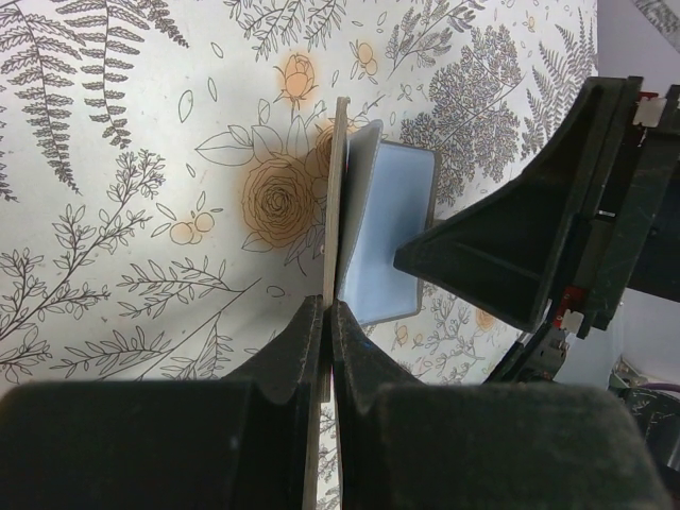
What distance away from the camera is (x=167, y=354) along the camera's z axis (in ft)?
0.567

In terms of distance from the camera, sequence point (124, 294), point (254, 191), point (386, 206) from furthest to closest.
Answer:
point (386, 206) → point (254, 191) → point (124, 294)

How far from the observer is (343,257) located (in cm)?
15.2

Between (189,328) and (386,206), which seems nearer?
(189,328)

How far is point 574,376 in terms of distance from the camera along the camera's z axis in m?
0.509

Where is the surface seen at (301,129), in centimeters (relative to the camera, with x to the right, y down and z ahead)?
(-1.5, -6.1, 19.5)

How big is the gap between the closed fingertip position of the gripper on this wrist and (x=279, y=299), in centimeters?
6.0

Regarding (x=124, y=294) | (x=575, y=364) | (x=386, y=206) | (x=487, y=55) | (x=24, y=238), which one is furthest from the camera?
(x=575, y=364)

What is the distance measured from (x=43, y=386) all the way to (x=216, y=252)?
0.485ft

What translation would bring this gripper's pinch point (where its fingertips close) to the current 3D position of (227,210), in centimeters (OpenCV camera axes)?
(-4.3, -3.9, 3.0)

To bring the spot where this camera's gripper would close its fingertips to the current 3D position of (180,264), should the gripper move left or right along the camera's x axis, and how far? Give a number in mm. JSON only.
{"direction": "left", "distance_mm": 60}

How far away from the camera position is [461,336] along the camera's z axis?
1.052 feet

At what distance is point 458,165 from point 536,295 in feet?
0.423

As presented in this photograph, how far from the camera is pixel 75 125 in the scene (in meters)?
0.138

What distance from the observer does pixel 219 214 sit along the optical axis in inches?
6.96

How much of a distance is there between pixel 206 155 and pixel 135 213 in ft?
0.119

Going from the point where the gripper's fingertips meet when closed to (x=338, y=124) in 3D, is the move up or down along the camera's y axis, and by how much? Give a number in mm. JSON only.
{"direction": "up", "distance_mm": 64}

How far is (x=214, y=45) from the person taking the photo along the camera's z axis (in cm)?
16.2

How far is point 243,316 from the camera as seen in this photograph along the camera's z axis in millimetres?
193

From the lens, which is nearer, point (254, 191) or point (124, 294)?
point (124, 294)

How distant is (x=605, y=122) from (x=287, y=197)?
130mm

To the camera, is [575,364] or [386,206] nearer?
[386,206]

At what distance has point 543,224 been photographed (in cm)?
17.2

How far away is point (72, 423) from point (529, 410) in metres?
0.036

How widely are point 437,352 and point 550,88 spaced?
237mm

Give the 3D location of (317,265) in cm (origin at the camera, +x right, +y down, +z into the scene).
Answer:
(-0.8, 0.3, 21.6)

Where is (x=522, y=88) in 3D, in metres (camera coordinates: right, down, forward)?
(0.144, -0.129, 0.313)
